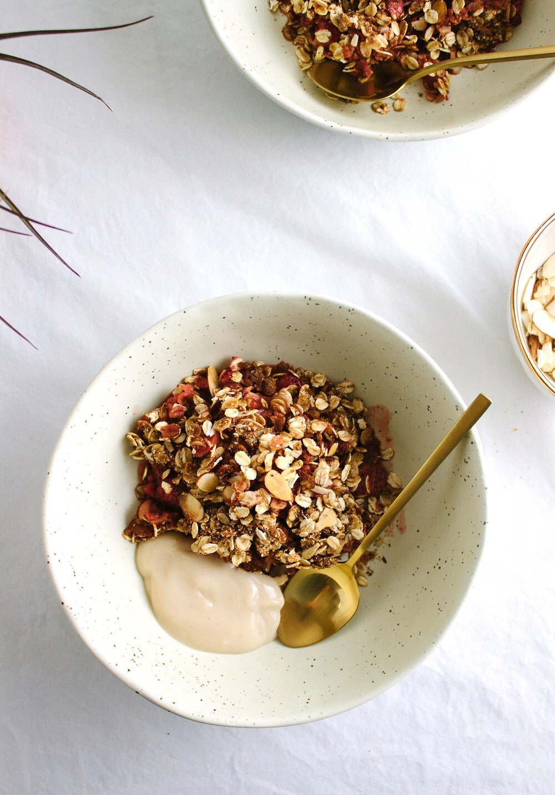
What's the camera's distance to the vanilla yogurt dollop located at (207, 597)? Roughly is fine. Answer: About 44 cm
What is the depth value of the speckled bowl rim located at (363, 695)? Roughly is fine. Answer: About 42 cm
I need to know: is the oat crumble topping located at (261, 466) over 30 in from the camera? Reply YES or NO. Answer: NO
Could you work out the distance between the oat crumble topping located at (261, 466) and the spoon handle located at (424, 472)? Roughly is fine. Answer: About 7 cm
